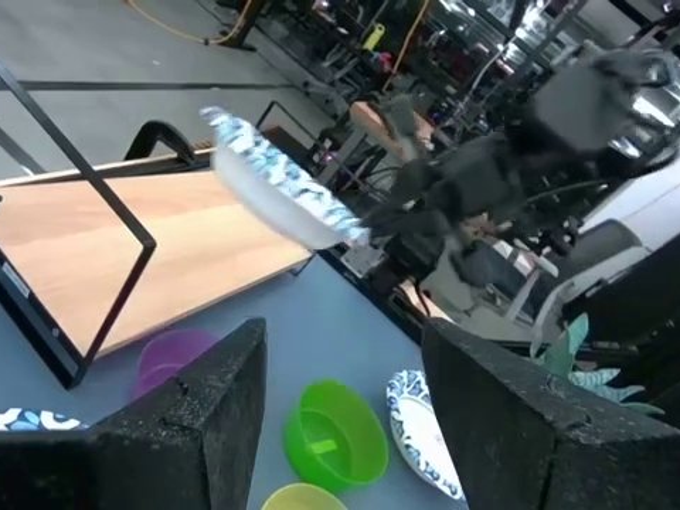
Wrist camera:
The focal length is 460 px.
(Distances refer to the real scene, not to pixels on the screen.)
The distance from the spot at pixel x=516, y=33 to the spot at pixel x=455, y=488 is 407cm.
The distance from the spot at pixel x=53, y=136 to the spot at pixel x=318, y=61 is 448cm.
The distance from the spot at pixel x=296, y=458 to the spot at pixel x=526, y=245 is 179cm.
The spot at pixel x=53, y=136 appears at a camera distance of 31cm.
Between the spot at pixel x=296, y=458 and the spot at pixel x=526, y=245, the one more in the foreground is the spot at pixel x=296, y=458.
The distance between the lens and the spot at pixel x=455, y=488 is 52cm.
The camera sees the spot at pixel x=262, y=485 at a depth of 43cm.
